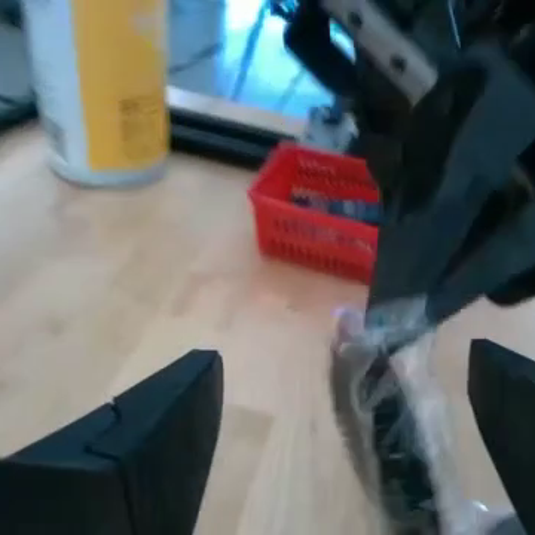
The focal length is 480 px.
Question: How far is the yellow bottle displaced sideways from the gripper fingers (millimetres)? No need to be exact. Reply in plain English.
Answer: It's 169 millimeters to the left.

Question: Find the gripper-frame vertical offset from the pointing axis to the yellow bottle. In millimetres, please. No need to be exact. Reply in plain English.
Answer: Target offset 63 millimeters up.

